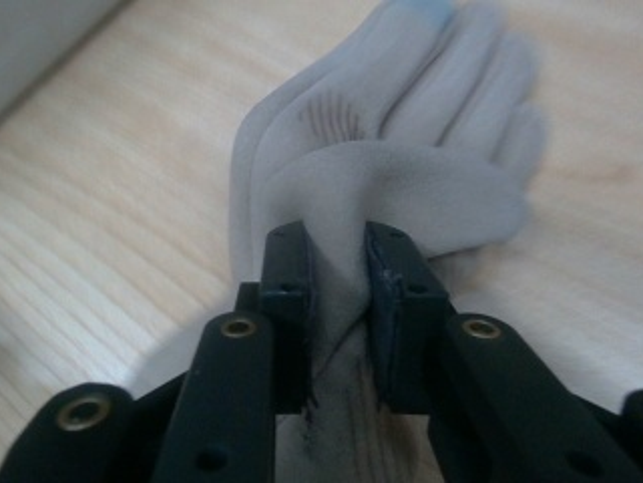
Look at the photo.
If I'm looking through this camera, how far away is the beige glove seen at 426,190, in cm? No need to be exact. Its depth is about 11 cm.
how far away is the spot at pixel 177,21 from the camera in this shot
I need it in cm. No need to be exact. I'd say 19 cm.
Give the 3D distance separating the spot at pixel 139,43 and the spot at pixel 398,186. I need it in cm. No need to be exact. About 15 cm apart.
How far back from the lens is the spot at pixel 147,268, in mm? 143 mm, roughly.
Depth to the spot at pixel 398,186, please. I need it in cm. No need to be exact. Close to 11 cm.
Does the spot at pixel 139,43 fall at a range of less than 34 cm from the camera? yep
